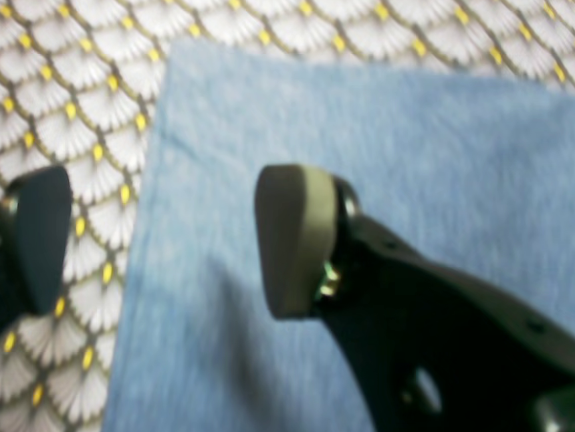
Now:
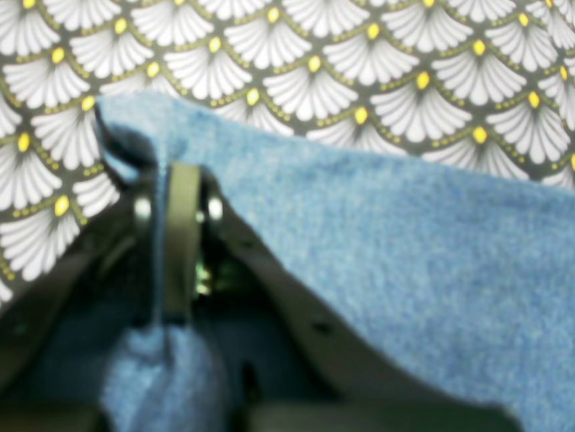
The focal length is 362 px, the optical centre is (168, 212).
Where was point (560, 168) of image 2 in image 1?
[477, 64]
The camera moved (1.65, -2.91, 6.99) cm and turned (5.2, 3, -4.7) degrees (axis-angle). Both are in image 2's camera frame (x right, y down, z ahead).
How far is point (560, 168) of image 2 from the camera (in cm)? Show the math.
Same point in image 1: (477, 64)
Lens distortion: too large to triangulate
Estimated depth ≈ 11.7 cm
